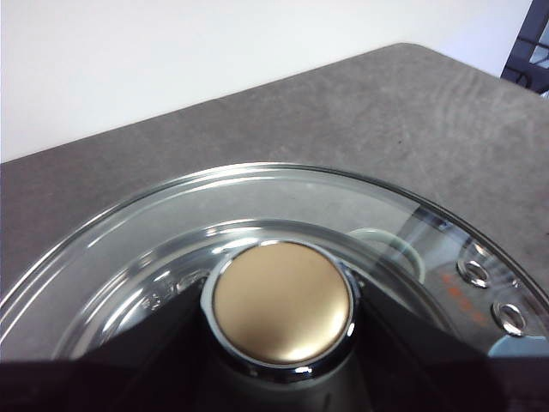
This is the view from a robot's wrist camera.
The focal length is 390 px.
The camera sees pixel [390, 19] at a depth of 86.9 cm.
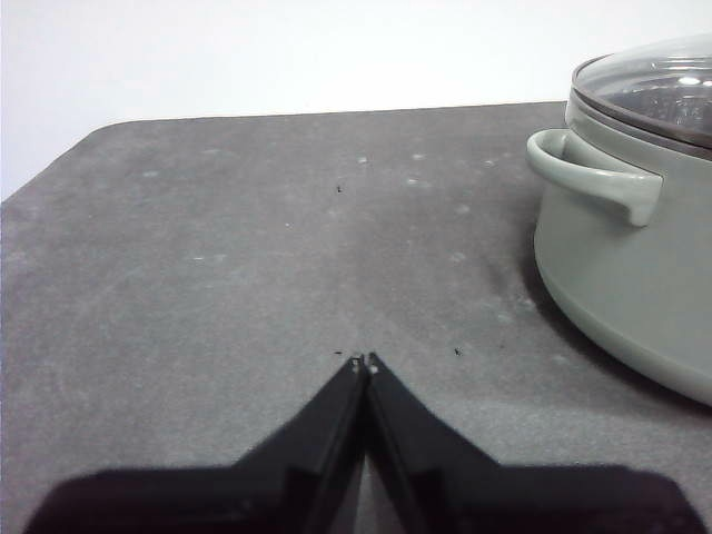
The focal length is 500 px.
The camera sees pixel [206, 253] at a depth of 41.8 cm.
